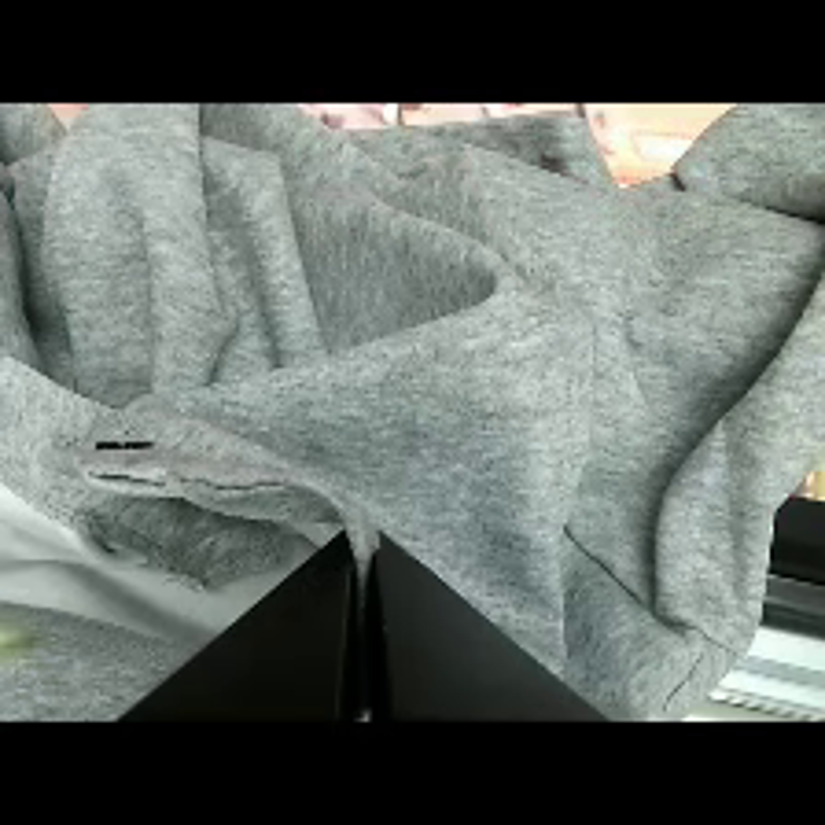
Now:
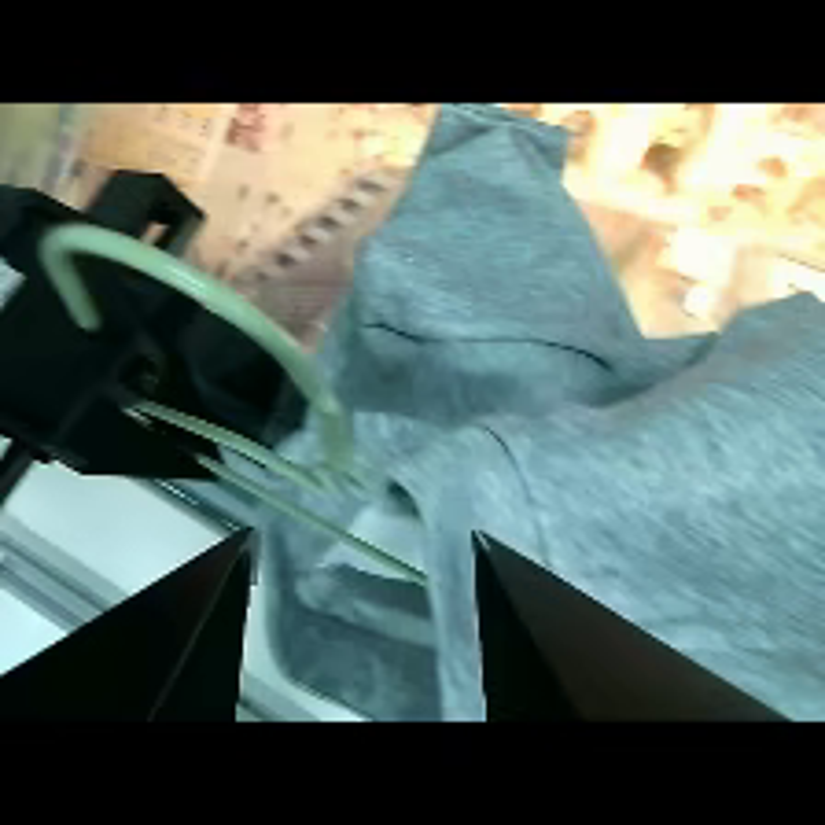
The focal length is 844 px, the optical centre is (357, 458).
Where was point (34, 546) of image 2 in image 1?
out of view
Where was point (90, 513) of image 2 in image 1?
out of view
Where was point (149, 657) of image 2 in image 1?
on the gripper
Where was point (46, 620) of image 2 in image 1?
out of view
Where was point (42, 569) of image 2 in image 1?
out of view
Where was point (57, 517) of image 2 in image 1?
out of view
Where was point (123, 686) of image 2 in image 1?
on the gripper
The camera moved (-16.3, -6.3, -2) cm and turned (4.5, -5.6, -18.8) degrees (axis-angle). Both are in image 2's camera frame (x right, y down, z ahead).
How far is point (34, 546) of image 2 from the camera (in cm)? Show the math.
Same point in image 1: out of view, so can't triangulate
Estimated depth ~ 52.6 cm
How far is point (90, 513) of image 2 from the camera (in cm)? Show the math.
Same point in image 1: out of view, so can't triangulate
Estimated depth ~ 51.0 cm
